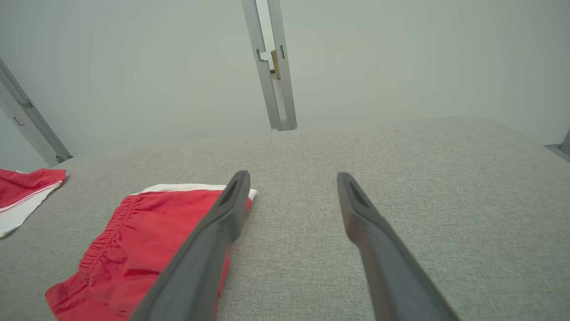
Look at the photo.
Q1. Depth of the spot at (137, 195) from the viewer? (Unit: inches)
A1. Approximately 9.5in.

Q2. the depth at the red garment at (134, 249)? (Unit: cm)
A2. Approximately 19.0cm.

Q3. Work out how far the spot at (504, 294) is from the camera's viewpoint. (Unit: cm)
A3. Approximately 15.7cm.

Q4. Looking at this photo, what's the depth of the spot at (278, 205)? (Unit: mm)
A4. Approximately 267mm.

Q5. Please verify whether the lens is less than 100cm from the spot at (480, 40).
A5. Yep.

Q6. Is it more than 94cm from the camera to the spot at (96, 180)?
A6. Nope.

